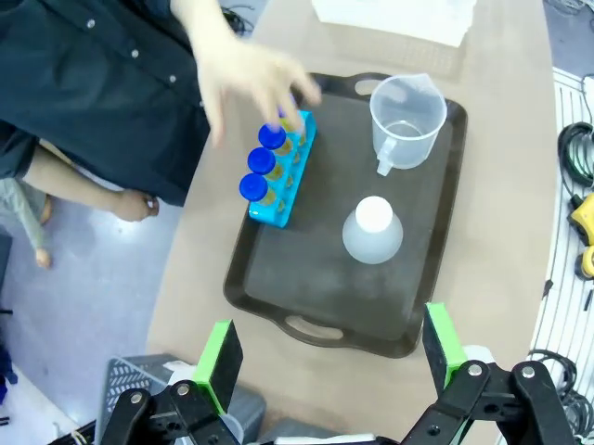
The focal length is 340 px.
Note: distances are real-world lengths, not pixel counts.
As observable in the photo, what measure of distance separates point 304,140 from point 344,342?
0.987 ft

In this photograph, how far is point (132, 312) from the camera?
61.48 inches

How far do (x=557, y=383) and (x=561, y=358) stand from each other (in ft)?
0.184

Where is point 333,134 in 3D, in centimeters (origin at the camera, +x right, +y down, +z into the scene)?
(5.5, -14.7, 51.6)

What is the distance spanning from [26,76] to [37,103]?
0.171ft

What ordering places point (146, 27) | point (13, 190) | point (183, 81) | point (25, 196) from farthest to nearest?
point (25, 196)
point (13, 190)
point (183, 81)
point (146, 27)

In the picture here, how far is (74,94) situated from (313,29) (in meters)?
0.442

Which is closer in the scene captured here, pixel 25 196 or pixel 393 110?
pixel 393 110

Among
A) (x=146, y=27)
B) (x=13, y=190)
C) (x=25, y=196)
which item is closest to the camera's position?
(x=146, y=27)

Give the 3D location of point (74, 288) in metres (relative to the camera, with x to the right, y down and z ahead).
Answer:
(-1.337, 0.363, 1.682)

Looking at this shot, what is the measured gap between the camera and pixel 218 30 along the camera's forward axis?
36.0cm

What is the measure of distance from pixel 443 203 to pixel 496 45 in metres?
0.348

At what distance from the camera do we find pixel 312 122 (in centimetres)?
50.0

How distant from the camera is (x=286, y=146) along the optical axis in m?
0.452

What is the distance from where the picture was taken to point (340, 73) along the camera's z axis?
540 mm

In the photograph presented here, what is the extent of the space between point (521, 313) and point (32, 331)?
261.6 cm

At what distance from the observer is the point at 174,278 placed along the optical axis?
1.760 feet

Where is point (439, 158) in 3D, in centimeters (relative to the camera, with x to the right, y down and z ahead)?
(21.3, -10.5, 47.5)

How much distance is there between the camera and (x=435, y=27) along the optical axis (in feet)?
1.561

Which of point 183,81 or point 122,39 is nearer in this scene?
point 122,39

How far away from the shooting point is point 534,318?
0.405 meters

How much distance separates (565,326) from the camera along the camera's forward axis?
1.627 ft

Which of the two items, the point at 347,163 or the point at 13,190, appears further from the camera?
the point at 13,190
